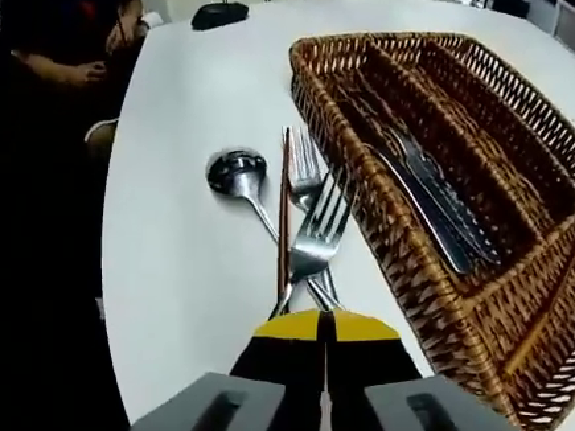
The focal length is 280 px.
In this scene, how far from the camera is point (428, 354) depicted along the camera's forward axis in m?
0.133

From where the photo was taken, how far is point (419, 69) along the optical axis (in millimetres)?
272

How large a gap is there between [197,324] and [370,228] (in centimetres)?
12.3

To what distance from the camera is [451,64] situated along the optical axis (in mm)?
226

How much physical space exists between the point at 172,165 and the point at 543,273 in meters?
0.314

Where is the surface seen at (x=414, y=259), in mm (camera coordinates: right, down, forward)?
(63, 24, 129)

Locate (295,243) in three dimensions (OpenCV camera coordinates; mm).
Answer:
(5, 17, 167)

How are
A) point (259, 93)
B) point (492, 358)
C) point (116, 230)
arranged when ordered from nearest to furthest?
point (492, 358) < point (116, 230) < point (259, 93)

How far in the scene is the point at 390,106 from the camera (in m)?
0.237

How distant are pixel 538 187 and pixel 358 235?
179 millimetres

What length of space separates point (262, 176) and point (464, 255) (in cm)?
15.3

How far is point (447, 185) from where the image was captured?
0.610 feet

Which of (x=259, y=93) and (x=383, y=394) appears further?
(x=259, y=93)

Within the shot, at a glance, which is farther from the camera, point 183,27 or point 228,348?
point 183,27

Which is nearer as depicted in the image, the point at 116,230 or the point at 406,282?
the point at 406,282

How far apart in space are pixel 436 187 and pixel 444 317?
0.361ft

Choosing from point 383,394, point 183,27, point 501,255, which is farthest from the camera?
point 183,27

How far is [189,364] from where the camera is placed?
14.0 centimetres

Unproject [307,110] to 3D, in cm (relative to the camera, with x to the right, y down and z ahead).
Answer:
(1.6, -8.8, 22.2)

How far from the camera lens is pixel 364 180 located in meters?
0.157

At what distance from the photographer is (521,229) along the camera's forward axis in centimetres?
13.1

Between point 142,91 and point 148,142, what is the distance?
0.104m

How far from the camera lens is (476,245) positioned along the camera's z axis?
0.160m
